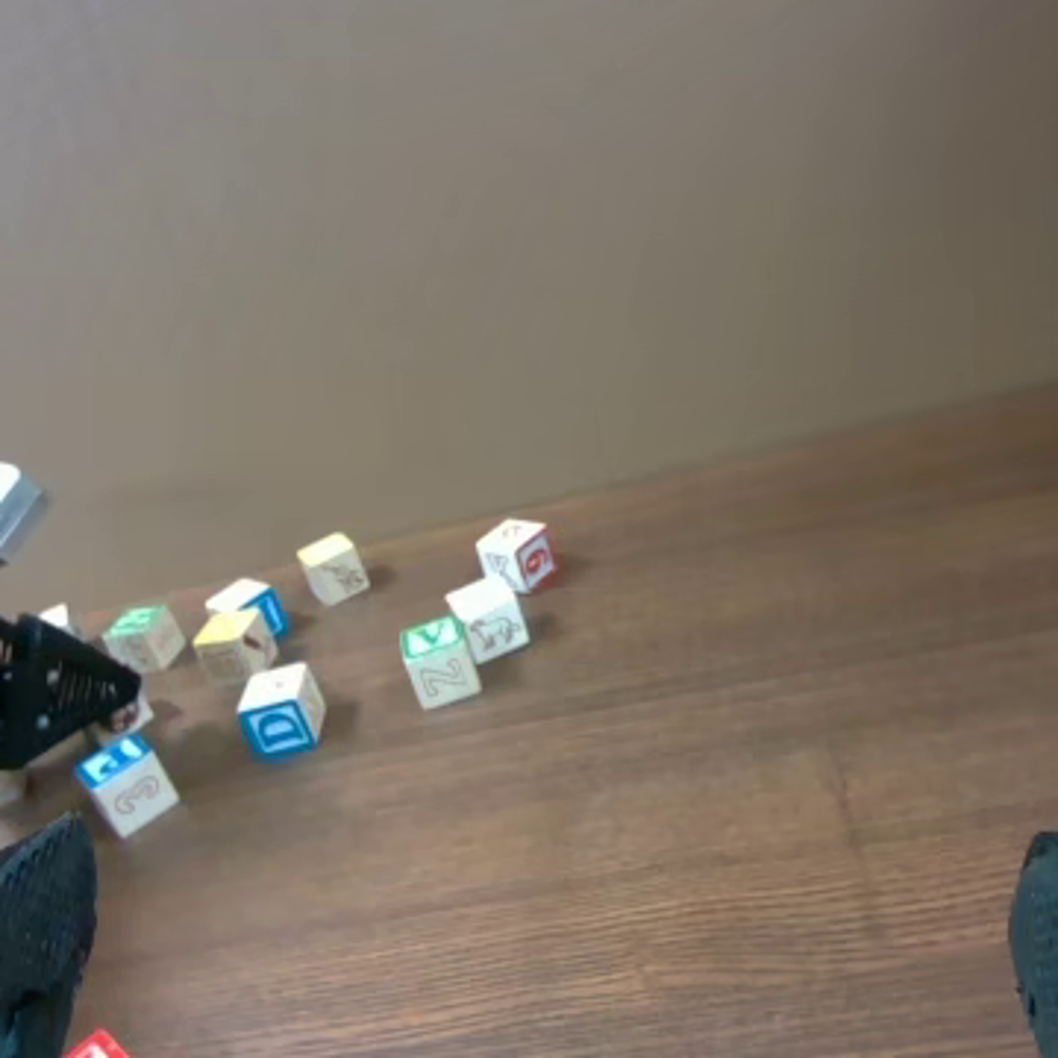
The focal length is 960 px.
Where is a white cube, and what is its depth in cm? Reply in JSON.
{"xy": [124, 774], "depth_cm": 42.3}
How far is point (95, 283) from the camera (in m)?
0.577
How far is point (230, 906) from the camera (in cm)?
37.2
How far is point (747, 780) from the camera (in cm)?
36.0
